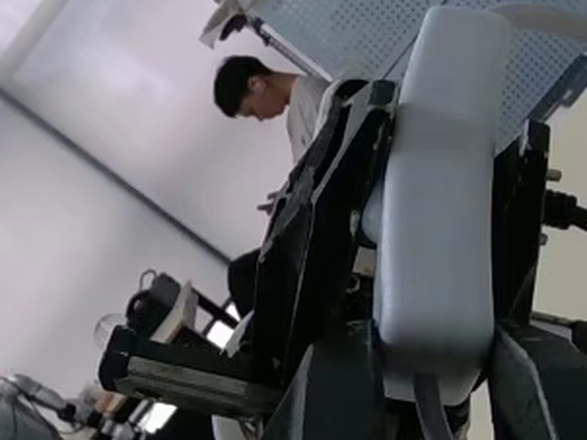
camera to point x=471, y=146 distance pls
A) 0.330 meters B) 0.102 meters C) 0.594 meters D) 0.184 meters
B)
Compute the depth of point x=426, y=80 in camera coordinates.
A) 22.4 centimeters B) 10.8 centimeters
B)
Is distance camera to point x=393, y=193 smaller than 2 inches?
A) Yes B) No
B)
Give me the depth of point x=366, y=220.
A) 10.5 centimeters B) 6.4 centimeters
A)
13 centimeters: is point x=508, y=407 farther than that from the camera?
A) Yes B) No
B)
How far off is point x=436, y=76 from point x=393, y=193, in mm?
21 millimeters
